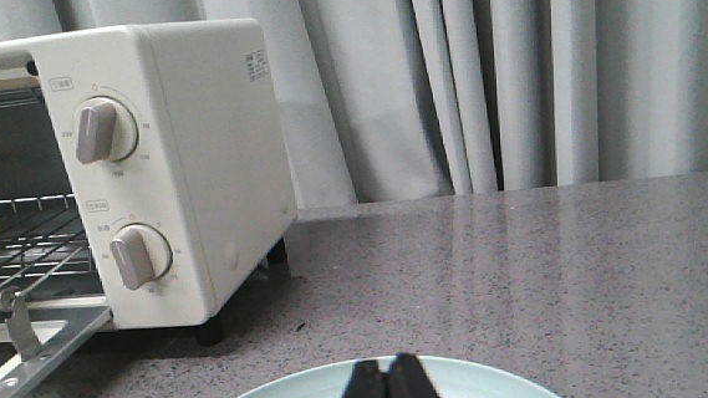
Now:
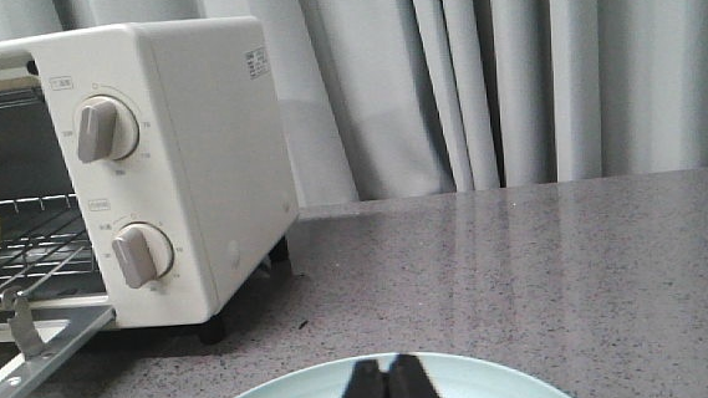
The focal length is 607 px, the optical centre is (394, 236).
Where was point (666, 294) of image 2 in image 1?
[663, 298]
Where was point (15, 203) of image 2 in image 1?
[13, 203]
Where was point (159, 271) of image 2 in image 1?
[157, 272]
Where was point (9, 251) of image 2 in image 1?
[7, 251]
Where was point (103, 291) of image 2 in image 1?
[101, 292]
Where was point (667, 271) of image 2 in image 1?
[664, 276]
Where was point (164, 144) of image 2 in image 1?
[164, 146]
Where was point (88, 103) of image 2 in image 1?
[88, 104]
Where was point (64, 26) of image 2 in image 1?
[63, 26]
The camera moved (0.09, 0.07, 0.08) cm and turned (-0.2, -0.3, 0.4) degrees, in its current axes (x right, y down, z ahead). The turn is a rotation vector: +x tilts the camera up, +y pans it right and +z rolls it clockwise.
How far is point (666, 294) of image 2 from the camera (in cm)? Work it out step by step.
Same point in image 1: (663, 298)
Lens distortion: small
Corrected for the turn = (663, 298) rotated by (0.2, 0.3, -0.4) degrees = (667, 294)
Parallax in x = 667 - 666 = 1 px, too small to triangulate
Depth by eye ~ 39.3 cm
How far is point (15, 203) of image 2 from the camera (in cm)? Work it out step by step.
Same point in image 1: (13, 203)
Lens distortion: small
Corrected for the turn = (13, 203) rotated by (0.2, 0.3, -0.4) degrees = (17, 204)
Parallax in x = 17 - 15 = 2 px, too small to triangulate
Depth by eye ~ 56.8 cm
